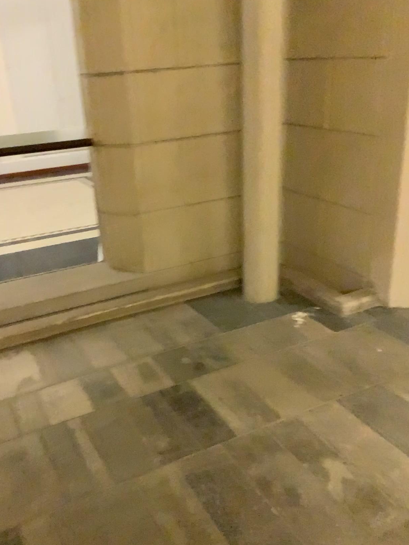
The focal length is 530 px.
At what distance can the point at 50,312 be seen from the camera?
3014mm

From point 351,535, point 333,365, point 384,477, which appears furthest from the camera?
point 333,365

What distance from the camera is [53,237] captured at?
4.55 m

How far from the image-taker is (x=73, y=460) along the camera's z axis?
6.48ft

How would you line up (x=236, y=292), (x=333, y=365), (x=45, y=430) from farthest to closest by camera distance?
(x=236, y=292) → (x=333, y=365) → (x=45, y=430)

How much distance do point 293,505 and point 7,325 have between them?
1.86m

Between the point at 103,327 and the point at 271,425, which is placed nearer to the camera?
the point at 271,425

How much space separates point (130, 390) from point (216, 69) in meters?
1.95

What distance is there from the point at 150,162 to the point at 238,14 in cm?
98

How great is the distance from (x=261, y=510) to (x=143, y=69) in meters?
2.34

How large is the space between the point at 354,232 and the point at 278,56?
3.60 feet

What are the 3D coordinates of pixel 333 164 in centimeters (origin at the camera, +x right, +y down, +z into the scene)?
(78, -65, 326)

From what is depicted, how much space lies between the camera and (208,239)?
139 inches

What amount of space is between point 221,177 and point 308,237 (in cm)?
73

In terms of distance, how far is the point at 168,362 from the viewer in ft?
8.57

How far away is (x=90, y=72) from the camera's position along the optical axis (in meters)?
3.00

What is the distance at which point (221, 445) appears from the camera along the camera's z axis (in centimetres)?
203

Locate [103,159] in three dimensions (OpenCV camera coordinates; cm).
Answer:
(-61, -68, 321)

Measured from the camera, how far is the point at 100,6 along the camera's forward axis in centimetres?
287

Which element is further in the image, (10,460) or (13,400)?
(13,400)

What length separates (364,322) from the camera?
2895 millimetres

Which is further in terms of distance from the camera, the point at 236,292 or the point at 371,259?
the point at 236,292

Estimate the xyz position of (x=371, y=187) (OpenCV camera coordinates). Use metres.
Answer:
(0.93, -0.47, 3.01)
